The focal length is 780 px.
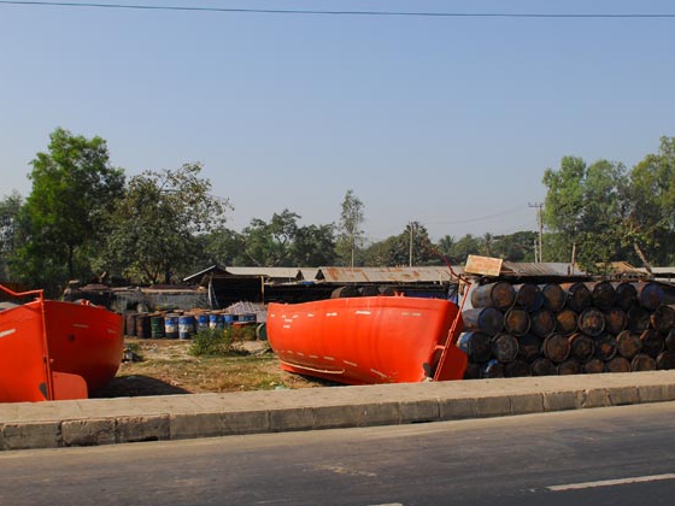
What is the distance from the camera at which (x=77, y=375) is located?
1103cm

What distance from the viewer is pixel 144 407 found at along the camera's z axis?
9.09 metres

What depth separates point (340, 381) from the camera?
14.3m

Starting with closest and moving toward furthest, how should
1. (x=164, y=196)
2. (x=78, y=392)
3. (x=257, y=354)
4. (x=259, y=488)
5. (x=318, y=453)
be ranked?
1. (x=259, y=488)
2. (x=318, y=453)
3. (x=78, y=392)
4. (x=257, y=354)
5. (x=164, y=196)

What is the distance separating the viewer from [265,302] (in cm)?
3183

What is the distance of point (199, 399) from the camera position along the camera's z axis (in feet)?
32.3

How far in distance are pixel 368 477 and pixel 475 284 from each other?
7869mm

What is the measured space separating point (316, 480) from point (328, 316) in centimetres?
740

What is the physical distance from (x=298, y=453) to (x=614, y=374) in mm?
6982

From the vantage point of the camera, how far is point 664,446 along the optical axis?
7.82 m

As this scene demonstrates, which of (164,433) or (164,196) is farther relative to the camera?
(164,196)

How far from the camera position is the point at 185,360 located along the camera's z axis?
1703cm

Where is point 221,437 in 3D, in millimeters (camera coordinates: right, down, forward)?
(-1276, 2033, 8596)

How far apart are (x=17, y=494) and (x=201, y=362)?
1078 cm

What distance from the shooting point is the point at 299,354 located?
15.0 metres

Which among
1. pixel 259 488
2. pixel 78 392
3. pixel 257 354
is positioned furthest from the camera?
pixel 257 354

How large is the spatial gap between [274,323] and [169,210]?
29997mm

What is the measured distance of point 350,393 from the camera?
34.2 ft

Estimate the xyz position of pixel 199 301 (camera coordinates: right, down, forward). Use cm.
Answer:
(-569, 202, 3244)

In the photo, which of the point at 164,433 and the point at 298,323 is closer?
the point at 164,433

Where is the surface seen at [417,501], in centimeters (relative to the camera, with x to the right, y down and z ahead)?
(59, 184, 575)

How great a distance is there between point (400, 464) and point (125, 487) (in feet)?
7.89

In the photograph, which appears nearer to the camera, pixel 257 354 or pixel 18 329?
pixel 18 329
